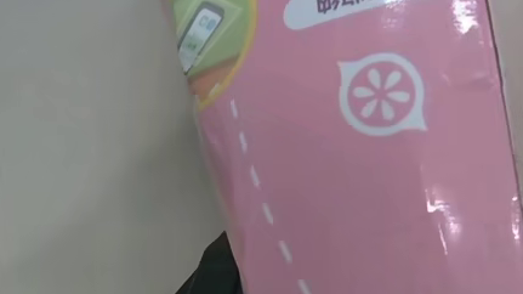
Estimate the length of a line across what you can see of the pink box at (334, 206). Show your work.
Physical size ≈ 3.9 cm
Opposite edges: (227, 226), (515, 174)
Size in the image = √((515 − 227)² + (226 − 174)²) = 293 px
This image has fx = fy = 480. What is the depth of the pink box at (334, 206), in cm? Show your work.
Distance = focal length × physical size ÷ size in the image = 480 × 3.9 ÷ 293 = 6.4 cm
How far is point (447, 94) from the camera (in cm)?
6.2
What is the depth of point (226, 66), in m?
0.067
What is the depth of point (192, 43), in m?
0.069
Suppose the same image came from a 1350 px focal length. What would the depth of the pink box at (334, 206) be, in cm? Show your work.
Distance = focal length × physical size ÷ size in the image = 1350 × 3.9 ÷ 293 = 18.0 cm
